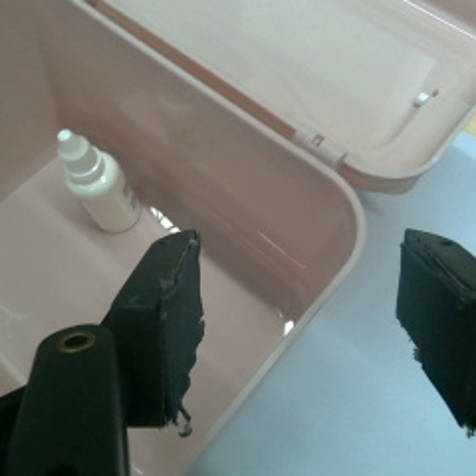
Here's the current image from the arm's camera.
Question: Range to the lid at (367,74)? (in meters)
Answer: 0.222 m

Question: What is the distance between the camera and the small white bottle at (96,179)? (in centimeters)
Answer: 23.0 cm

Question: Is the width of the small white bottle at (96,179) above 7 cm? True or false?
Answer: False

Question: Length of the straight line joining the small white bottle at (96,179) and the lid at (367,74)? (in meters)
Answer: 0.153 m

